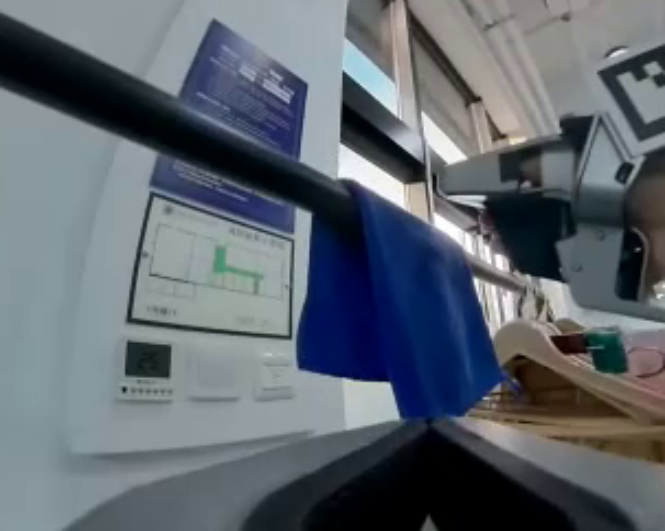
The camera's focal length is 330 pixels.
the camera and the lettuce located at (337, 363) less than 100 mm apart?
This photo doesn't show any lettuce.
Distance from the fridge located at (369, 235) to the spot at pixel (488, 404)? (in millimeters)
This photo doesn't show any fridge.
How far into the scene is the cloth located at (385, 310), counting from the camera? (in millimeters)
Around 188 mm
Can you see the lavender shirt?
No
